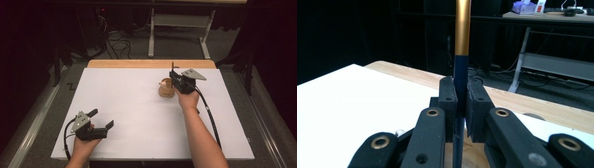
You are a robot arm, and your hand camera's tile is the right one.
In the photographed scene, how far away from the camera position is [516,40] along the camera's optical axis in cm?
158.4

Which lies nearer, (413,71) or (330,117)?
(330,117)

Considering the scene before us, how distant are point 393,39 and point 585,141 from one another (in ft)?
4.753

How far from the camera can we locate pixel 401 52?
1450 millimetres

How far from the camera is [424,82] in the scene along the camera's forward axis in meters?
0.432

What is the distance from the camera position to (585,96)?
1499 millimetres

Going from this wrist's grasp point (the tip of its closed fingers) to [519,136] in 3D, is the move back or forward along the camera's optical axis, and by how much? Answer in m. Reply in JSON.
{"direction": "back", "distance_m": 0.058}

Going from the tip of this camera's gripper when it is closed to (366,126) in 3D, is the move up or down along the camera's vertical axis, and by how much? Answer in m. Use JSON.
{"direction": "down", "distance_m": 0.069}

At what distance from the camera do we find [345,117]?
0.949 feet

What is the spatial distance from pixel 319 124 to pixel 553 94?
1.844 meters

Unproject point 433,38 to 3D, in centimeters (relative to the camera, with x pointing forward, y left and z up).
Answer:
(136.2, 10.7, 41.0)

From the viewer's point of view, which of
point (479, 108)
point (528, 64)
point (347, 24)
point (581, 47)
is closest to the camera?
point (479, 108)

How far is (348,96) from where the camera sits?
0.349 m

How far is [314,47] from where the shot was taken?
37.60 inches

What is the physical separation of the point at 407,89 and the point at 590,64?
58.94 inches

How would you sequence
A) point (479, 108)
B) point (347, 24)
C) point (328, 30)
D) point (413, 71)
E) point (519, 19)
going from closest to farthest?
1. point (479, 108)
2. point (413, 71)
3. point (519, 19)
4. point (328, 30)
5. point (347, 24)

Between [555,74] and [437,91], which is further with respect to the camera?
[555,74]

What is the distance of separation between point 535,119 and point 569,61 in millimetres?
1350

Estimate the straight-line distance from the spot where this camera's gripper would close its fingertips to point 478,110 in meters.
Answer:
0.037

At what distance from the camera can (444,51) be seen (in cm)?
151.2

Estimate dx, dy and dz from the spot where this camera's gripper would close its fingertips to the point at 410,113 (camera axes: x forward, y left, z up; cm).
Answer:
(18.3, 7.7, -5.1)

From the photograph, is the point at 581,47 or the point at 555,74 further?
the point at 555,74

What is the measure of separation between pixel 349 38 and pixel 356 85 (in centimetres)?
94.3

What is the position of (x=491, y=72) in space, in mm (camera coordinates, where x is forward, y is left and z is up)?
(1963, -603, 149)

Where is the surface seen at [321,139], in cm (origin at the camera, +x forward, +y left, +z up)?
(24.7, 20.3, -9.1)

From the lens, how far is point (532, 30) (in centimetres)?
133.0

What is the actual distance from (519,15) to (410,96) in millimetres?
926
